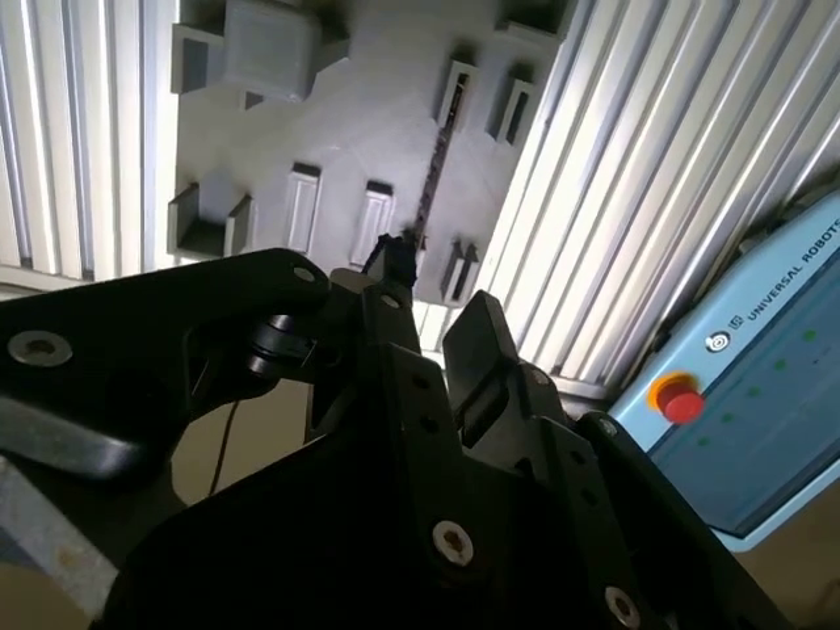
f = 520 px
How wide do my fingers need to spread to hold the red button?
27 mm
